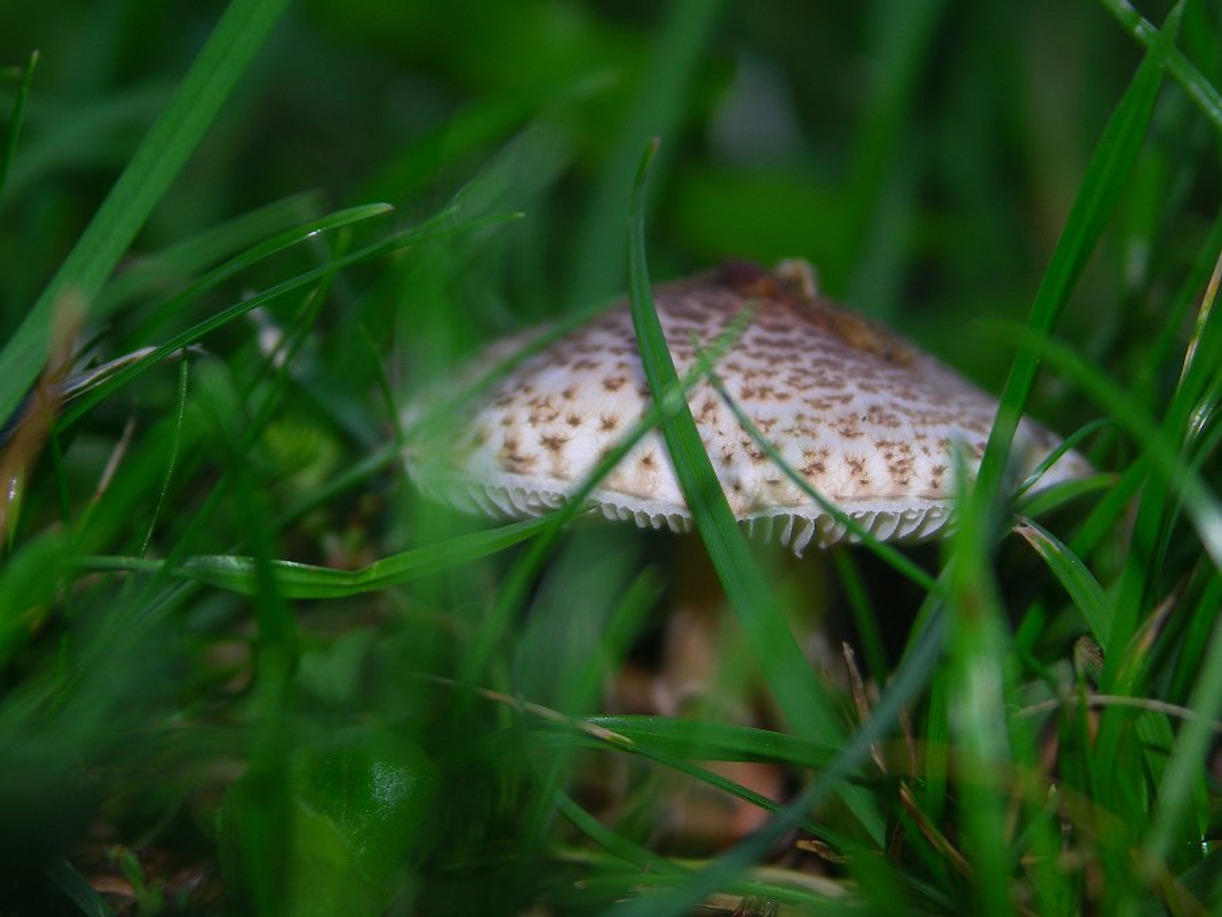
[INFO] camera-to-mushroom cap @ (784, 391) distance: 0.10 meters
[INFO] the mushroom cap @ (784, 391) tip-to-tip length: 0.05 meters
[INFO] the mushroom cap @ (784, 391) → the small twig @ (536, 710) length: 0.03 meters
